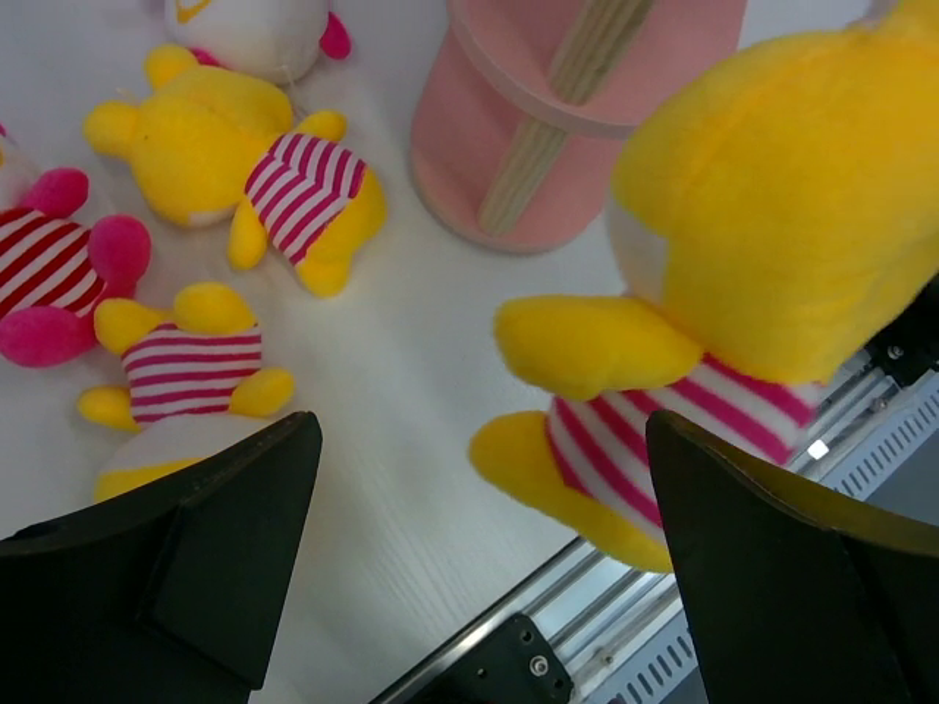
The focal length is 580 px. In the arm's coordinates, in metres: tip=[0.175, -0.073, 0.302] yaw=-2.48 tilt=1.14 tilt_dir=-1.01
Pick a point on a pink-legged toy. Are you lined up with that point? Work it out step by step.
Pink-legged toy: pixel (52, 277)
Spot straight below the gripper: (405, 478)
Offset right in the image ≈ -0.228 m
Offset up in the image ≈ 0.118 m
Image right, in the arm's axes = (cos(yaw), sin(yaw)) = (cos(-2.48), sin(-2.48)) = (-0.789, -0.614)
Image up, in the arm's axes = (-sin(yaw), cos(yaw)) = (0.614, -0.789)
Move = offset right × image right + offset up × image up = -0.228 × (-0.789, -0.614) + 0.118 × (0.614, -0.789) = (0.252, 0.047) m
New position = tip + move = (0.175, -0.073) + (0.252, 0.047) = (0.427, -0.026) m
Distance to move = √(0.252² + 0.047²) = 0.256 m
Lined up (within 0.02 m)? 0.256 ≥ 0.02, so no
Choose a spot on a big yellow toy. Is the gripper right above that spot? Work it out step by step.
Big yellow toy: pixel (763, 219)
Spot straight below the gripper: (405, 478)
Offset right in the image ≈ 0.056 m
Offset up in the image ≈ 0.043 m
Image right, in the arm's axes = (cos(yaw), sin(yaw)) = (cos(-2.48), sin(-2.48)) = (-0.789, -0.614)
Image up, in the arm's axes = (-sin(yaw), cos(yaw)) = (0.614, -0.789)
Move = offset right × image right + offset up × image up = 0.056 × (-0.789, -0.614) + 0.043 × (0.614, -0.789) = (-0.018, -0.068) m
New position = tip + move = (0.175, -0.073) + (-0.018, -0.068) = (0.157, -0.141) m
Distance to move = √((-0.018)² + (-0.068)²) = 0.070 m
Lined up (within 0.02 m)? 0.070 ≥ 0.02, so no
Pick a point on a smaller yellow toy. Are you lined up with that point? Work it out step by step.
Smaller yellow toy: pixel (279, 176)
Spot straight below the gripper: (405, 478)
Offset right in the image ≈ -0.095 m
Offset up in the image ≈ 0.192 m
Image right, in the arm's axes = (cos(yaw), sin(yaw)) = (cos(-2.48), sin(-2.48)) = (-0.789, -0.614)
Image up, in the arm's axes = (-sin(yaw), cos(yaw)) = (0.614, -0.789)
Move = offset right × image right + offset up × image up = -0.095 × (-0.789, -0.614) + 0.192 × (0.614, -0.789) = (0.193, -0.093) m
New position = tip + move = (0.175, -0.073) + (0.193, -0.093) = (0.368, -0.166) m
Distance to move = √(0.193² + (-0.093)²) = 0.214 m
Lined up (within 0.02 m)? 0.214 ≥ 0.02, so no
